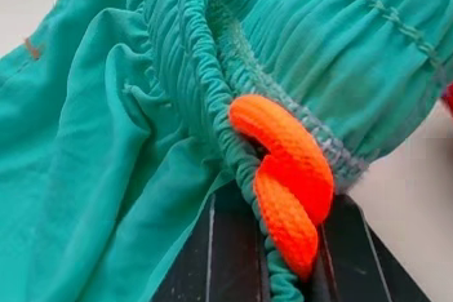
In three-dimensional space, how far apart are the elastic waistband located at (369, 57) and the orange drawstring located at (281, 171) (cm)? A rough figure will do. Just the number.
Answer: 2
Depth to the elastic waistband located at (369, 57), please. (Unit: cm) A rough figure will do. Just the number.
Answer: 8
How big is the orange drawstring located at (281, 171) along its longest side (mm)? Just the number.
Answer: 24
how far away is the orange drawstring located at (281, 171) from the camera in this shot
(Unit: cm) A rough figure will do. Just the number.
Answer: 7
